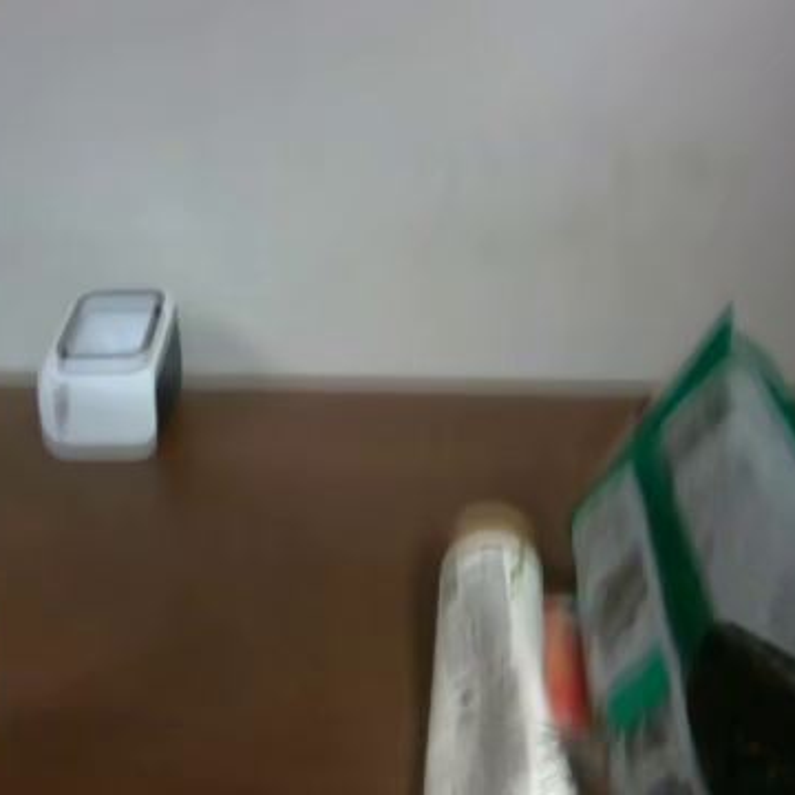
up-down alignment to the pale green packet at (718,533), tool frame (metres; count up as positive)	-0.071
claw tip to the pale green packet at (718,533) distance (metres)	0.200
